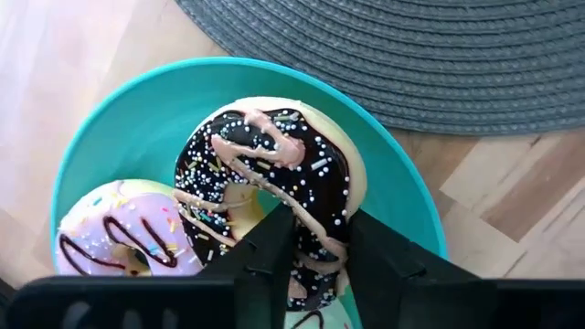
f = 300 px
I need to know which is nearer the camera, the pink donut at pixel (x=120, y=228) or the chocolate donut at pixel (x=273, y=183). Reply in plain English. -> Measured from the camera, the closer of the pink donut at pixel (x=120, y=228) and the chocolate donut at pixel (x=273, y=183) is the chocolate donut.
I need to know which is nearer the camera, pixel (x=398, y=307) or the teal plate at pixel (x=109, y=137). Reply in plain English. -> Measured from the camera, the closer of pixel (x=398, y=307) and the teal plate at pixel (x=109, y=137) is pixel (x=398, y=307).
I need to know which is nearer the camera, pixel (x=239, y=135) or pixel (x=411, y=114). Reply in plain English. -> Measured from the camera, the closer of pixel (x=239, y=135) and pixel (x=411, y=114) is pixel (x=239, y=135).
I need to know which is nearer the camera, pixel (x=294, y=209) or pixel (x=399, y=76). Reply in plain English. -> Measured from the camera, the closer of pixel (x=294, y=209) and pixel (x=399, y=76) is pixel (x=294, y=209).
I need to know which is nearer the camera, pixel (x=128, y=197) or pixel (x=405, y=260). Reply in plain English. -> Measured from the camera, the closer of pixel (x=128, y=197) and pixel (x=405, y=260) is pixel (x=405, y=260).
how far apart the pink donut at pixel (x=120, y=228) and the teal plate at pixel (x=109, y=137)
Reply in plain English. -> The vector from the pink donut at pixel (x=120, y=228) to the teal plate at pixel (x=109, y=137) has a length of 4.8 centimeters.
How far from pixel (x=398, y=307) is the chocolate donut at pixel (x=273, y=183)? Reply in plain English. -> The chocolate donut at pixel (x=273, y=183) and pixel (x=398, y=307) are 4.9 centimeters apart.
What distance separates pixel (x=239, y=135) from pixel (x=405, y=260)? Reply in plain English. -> Between pixel (x=239, y=135) and pixel (x=405, y=260), the distance is 6.0 centimeters.
